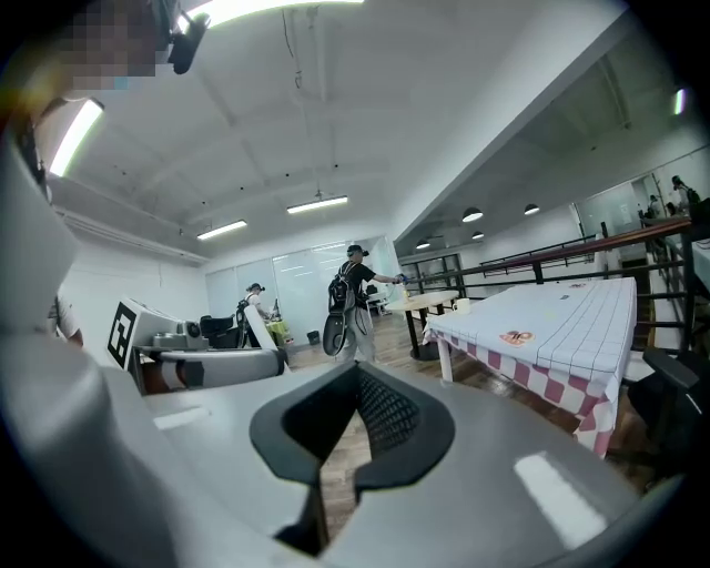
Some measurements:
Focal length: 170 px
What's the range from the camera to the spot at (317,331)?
13.2 feet.

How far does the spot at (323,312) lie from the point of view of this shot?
13.5 feet.

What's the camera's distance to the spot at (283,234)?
13.6 feet.

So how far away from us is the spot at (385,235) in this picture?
14.4 feet.

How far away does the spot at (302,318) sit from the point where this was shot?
13.3 feet.

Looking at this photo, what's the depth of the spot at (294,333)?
13.1 feet.

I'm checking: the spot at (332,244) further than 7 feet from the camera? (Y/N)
Y.

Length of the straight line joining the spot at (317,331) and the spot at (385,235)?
10.0 feet.

